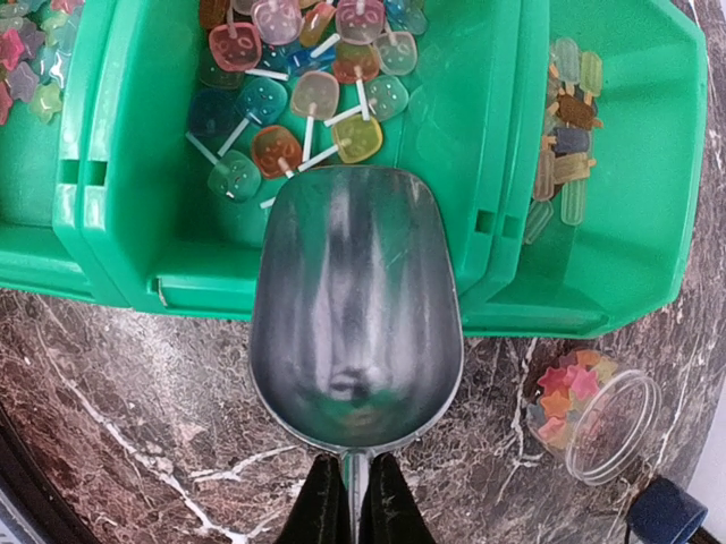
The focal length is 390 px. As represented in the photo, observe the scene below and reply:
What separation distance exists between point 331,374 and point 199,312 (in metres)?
0.07

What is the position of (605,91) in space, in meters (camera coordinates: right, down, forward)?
(0.148, -0.107, 0.178)

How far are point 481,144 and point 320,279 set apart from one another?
6.3cm

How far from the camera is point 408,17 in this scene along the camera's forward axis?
149mm

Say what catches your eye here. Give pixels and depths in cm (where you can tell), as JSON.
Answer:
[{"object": "clear jar", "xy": [623, 435]}, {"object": "green bin", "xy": [126, 227], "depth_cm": 10.4}, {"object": "candies", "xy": [564, 399], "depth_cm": 21.9}]

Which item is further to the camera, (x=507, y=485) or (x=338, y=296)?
(x=507, y=485)

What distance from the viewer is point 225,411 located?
7.85 inches

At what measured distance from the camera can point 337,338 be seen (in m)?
0.09

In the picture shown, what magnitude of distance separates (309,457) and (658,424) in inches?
14.93

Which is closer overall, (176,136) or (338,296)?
(338,296)

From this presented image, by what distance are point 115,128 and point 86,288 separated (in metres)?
0.07

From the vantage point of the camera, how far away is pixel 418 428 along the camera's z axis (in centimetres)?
8.8

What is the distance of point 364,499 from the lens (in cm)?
7.1

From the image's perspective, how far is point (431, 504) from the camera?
0.25m

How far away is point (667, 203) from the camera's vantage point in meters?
0.14

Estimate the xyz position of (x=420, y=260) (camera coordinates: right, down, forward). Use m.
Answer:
(0.018, -0.003, 0.103)

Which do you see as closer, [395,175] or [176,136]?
[395,175]

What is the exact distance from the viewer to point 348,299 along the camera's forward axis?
0.317ft
